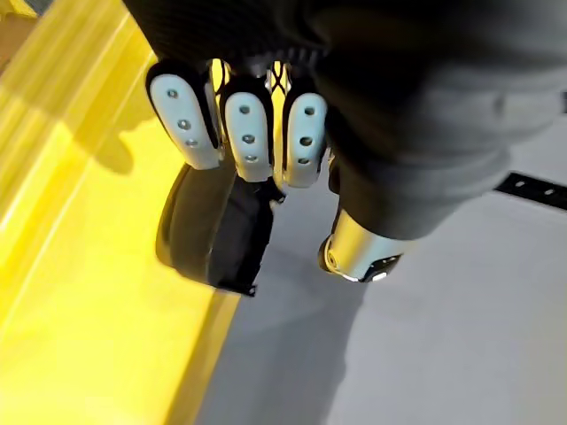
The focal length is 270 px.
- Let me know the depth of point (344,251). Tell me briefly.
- The range from the camera to point (344,251) is 0.161 metres.
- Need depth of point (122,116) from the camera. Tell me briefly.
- The distance from the camera to point (122,116) is 0.228 metres.
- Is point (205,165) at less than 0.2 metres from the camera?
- Yes.
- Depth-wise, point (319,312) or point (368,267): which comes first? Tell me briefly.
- In the comparison between point (319,312) and point (368,267), the closer to the camera is point (368,267).
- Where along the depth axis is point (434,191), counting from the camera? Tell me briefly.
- The distance from the camera to point (434,191) is 0.075 metres.
